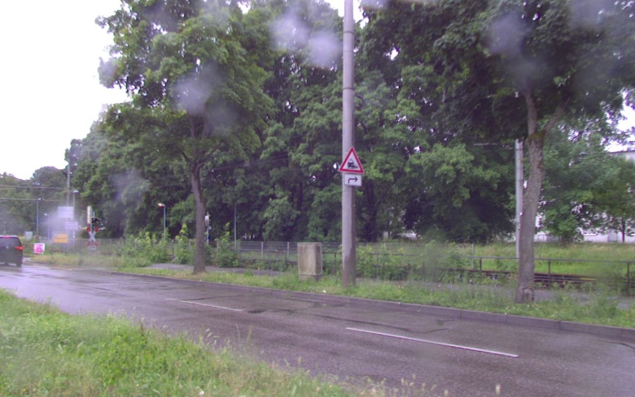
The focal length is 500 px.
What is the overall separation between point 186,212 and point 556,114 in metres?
38.2

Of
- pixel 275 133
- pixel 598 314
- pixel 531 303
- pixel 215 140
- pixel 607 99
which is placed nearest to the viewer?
pixel 598 314

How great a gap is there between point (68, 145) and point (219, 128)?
58540 millimetres

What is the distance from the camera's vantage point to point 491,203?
37.7 metres

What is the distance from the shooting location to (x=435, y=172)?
97.2ft

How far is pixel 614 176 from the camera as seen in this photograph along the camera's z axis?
90.5 feet

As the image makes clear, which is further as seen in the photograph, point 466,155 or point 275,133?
point 275,133

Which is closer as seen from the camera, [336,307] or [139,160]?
[336,307]

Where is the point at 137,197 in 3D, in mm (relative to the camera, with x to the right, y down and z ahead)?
(-21038, -36, 57906)

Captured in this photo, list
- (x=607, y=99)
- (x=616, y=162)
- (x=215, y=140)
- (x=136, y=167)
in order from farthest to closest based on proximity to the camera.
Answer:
(x=136, y=167) > (x=616, y=162) > (x=215, y=140) > (x=607, y=99)

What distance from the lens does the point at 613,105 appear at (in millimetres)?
12330

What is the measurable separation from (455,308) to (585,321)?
101 inches

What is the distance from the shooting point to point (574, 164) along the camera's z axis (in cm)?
2949

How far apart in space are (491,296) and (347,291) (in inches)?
157

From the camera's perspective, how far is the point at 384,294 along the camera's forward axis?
12.5 metres

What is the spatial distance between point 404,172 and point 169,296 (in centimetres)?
2341

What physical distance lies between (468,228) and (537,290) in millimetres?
21995

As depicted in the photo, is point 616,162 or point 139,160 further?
point 139,160

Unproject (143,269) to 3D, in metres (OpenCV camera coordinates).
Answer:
(-7.59, 3.03, 21.45)

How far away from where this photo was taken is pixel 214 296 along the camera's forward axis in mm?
14075

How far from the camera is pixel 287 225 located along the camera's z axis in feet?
136

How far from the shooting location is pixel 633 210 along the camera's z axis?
4054 centimetres

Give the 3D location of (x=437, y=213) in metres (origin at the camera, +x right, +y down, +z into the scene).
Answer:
(8.20, 0.99, 34.49)
